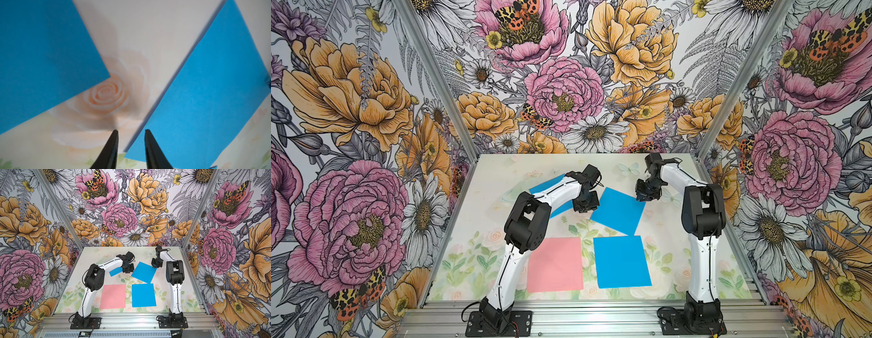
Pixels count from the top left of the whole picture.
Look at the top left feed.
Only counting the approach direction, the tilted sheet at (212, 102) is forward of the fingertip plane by 1.5 inches.
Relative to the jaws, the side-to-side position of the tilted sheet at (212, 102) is 4.2 inches to the right.
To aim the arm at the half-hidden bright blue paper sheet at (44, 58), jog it 2.4 inches to the left and 2.8 inches up.
